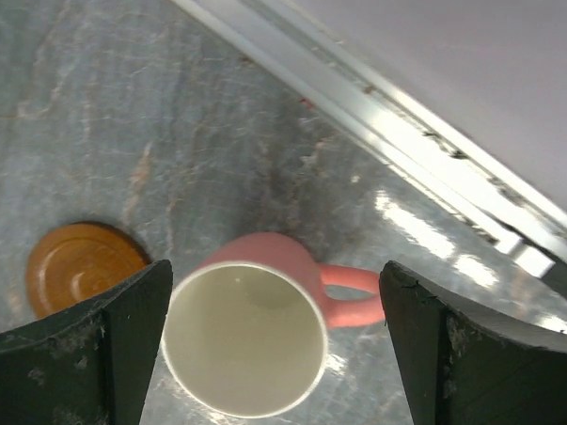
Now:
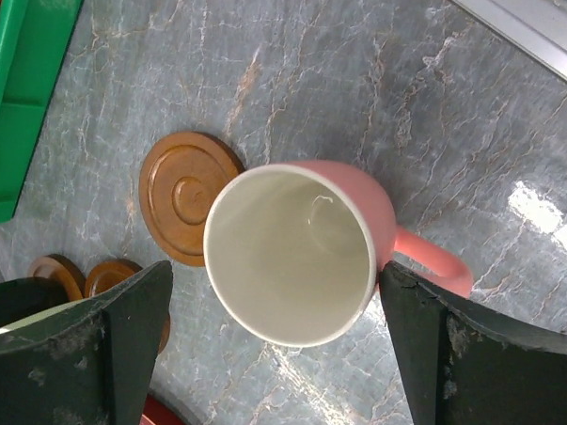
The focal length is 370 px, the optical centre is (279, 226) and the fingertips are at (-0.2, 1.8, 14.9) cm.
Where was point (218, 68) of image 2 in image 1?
[108, 159]
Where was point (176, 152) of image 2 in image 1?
[69, 245]
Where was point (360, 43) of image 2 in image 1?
[247, 143]
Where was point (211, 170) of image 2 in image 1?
[112, 261]
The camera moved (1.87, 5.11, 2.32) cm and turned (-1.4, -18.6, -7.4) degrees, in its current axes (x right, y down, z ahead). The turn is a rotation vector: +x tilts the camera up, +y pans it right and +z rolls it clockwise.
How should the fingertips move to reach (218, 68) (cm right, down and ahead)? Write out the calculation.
In image 1: (108, 159)
Lens distortion: small
Corrected for the turn = (108, 159) rotated by (1.4, 18.6, 7.4) degrees = (247, 143)
Parallax in y = 143 - 68 = 75 px
Pixels from centre = 143 - 226 = -83 px
Depth = (focal length * move down - pixels from centre * move ahead) / parallax = (370 * 5.11 - (-83) * 2.32) / 75 = (1890.7 - (-192.56)) / 75 = 2083.26 / 75 = 27.8 cm
Right of the camera = (x - centre x) * depth / focal length = (218 - 279) * 27.8 / 370 = -4.6 cm
Down from the camera = (y - centre y) * depth / focal length = (68 - 226) * 27.8 / 370 = -11.9 cm
Offset = (right, down, depth) - fingertips = (-4.6, -11.9, 27.8) - (-0.2, 1.8, 14.9) = (-4.4, -13.7, 12.9) cm
Between the fingers? no
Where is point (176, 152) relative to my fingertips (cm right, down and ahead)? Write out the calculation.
In image 1: (69, 245)
Lens distortion: small
Corrected for the turn = (69, 245) rotated by (1.4, 18.6, 7.4) degrees = (207, 217)
Parallax in y = 217 - 152 = 65 px
Pixels from centre = 217 - 226 = -9 px
Depth = (focal length * move down - pixels from centre * move ahead) / parallax = (370 * 5.11 - (-9) * 2.32) / 65 = (1890.7 - (-20.88)) / 65 = 1911.58 / 65 = 29.4 cm
Right of the camera = (x - centre x) * depth / focal length = (176 - 279) * 29.4 / 370 = -8.2 cm
Down from the camera = (y - centre y) * depth / focal length = (152 - 226) * 29.4 / 370 = -5.9 cm
Offset = (right, down, depth) - fingertips = (-8.2, -5.9, 29.4) - (-0.2, 1.8, 14.9) = (-8.0, -7.7, 14.5) cm
Between the fingers? no
